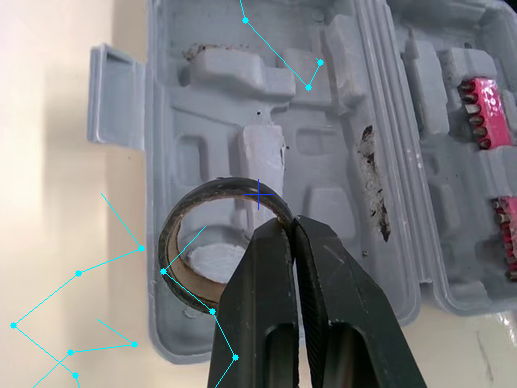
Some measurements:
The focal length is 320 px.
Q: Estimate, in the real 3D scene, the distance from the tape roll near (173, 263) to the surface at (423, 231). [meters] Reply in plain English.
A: The tape roll near (173, 263) and the surface at (423, 231) sit about 0.113 m from each other.
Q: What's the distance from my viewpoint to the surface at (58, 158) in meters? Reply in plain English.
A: From the lens, the surface at (58, 158) is about 0.132 m away.
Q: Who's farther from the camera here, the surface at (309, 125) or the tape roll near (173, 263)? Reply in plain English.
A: Of the surface at (309, 125) and the tape roll near (173, 263), the more remote from the camera is the surface at (309, 125).
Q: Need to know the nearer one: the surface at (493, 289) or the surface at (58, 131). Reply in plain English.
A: Of the surface at (493, 289) and the surface at (58, 131), the shallower in depth is the surface at (58, 131).
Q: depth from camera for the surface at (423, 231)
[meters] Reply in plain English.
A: Measured from the camera, the surface at (423, 231) is 0.147 m away.
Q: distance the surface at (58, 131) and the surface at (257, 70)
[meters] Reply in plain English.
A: The direct distance between the surface at (58, 131) and the surface at (257, 70) works out to 0.091 m.
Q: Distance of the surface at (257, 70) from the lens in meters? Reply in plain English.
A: Measured from the camera, the surface at (257, 70) is 0.145 m away.
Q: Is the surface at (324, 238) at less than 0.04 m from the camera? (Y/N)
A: N.
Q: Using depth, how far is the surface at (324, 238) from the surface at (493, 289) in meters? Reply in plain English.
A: In the real scene, the surface at (324, 238) and the surface at (493, 289) are separated by 0.135 m, point to point.
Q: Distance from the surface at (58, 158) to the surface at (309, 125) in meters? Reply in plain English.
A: Straight-line distance, the surface at (309, 125) to the surface at (58, 158): 0.117 m.
